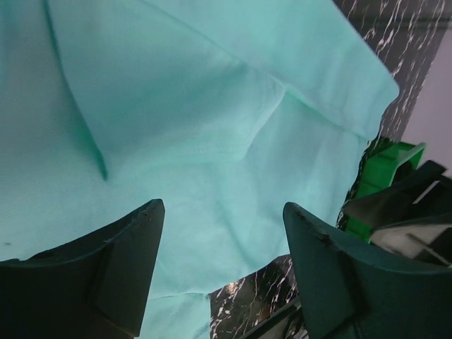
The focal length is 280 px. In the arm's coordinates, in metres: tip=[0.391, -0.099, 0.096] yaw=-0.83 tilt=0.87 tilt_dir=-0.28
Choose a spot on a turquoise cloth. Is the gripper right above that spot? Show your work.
Turquoise cloth: pixel (228, 109)
Going straight down, the gripper lands at: (152, 166)
Gap right in the image ≈ 0.048 m
Gap up in the image ≈ 0.038 m
Image right, in the arm's axes = (cos(yaw), sin(yaw)) = (cos(-0.83), sin(-0.83)) = (0.675, -0.738)
Image up, in the arm's axes = (-sin(yaw), cos(yaw)) = (0.738, 0.675)
Move = gap right · image right + gap up · image up = 0.048 · (0.675, -0.738) + 0.038 · (0.738, 0.675) = (0.060, -0.010) m
New position = tip + move = (0.391, -0.099) + (0.060, -0.010) = (0.451, -0.109) m
Length of the move = √(0.060² + (-0.010)²) = 0.061 m
Lined up (within 0.02 m)? 0.061 ≥ 0.02, so no
